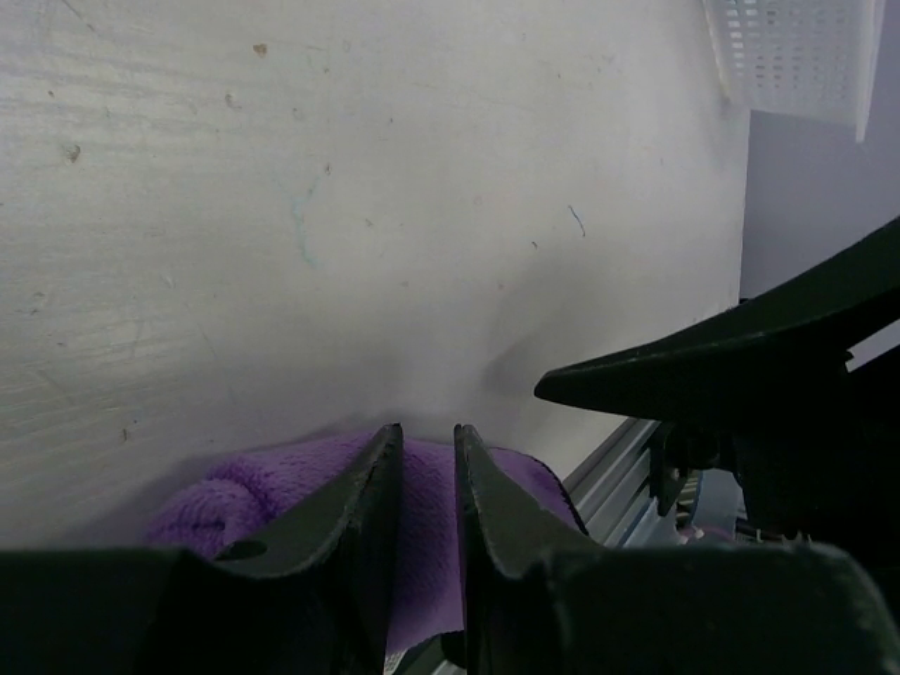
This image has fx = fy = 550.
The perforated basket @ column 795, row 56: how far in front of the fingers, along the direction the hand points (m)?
The fingertips would come level with the perforated basket after a forward move of 0.339 metres.
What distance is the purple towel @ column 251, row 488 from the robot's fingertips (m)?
The purple towel is located 0.047 metres from the end effector's fingertips.
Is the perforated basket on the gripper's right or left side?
In this image, the perforated basket sits on the gripper's right.
